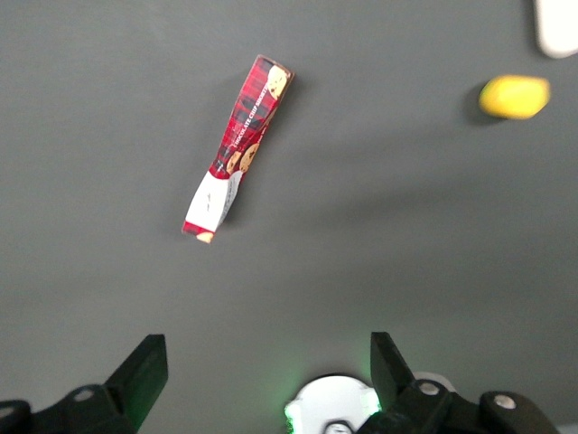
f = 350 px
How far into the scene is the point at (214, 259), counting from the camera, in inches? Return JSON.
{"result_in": 22.6}
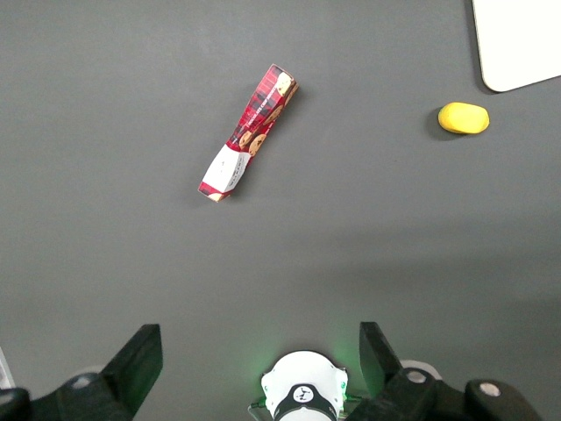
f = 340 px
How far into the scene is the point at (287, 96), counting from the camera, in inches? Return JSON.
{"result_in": 21.8}
